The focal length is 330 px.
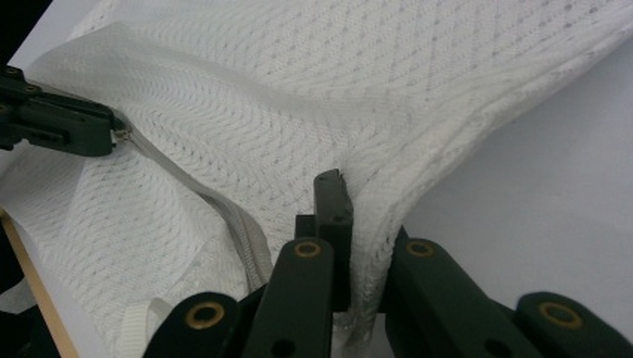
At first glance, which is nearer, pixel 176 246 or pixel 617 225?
pixel 617 225

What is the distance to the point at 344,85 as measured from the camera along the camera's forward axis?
0.467 feet

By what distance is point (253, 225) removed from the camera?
0.14 m

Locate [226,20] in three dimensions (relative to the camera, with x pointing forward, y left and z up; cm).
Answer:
(20.2, 5.6, 9.9)

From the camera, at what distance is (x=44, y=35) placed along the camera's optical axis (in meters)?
0.34

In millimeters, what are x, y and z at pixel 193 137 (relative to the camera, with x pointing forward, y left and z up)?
(181, 69, 23)

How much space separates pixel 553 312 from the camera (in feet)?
0.18

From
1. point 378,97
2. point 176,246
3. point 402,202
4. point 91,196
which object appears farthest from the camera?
point 91,196

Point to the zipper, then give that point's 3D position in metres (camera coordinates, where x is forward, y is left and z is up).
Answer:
[226, 214], at (0.155, 0.043, -0.017)

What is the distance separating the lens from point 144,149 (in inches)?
7.72

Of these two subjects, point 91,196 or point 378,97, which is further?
point 91,196

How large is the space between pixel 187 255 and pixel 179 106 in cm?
9.4

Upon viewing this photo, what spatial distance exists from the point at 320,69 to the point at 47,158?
0.738 feet

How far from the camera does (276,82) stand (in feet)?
0.55

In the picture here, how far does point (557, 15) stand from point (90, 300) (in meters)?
0.23

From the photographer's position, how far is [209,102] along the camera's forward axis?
189mm

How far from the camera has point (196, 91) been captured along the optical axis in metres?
0.20
